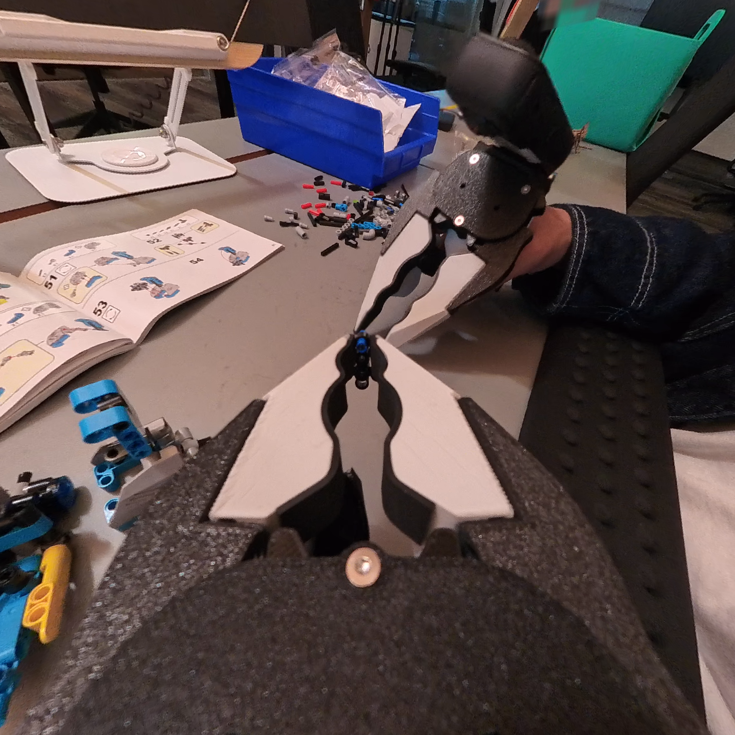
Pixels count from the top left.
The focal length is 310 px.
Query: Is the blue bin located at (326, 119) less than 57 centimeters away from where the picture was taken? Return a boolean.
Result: true
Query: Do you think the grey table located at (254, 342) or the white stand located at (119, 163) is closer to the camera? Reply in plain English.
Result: the grey table
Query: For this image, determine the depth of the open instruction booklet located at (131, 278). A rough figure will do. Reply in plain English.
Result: The open instruction booklet located at (131, 278) sits about 25 centimeters away.
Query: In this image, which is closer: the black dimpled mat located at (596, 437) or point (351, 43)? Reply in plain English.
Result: The black dimpled mat located at (596, 437), by the look of it.
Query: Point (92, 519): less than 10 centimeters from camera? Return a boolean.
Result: false
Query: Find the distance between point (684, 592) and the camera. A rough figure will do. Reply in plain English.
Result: 16 centimeters from the camera.
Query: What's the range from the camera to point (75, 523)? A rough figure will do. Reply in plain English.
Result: Around 16 centimeters.
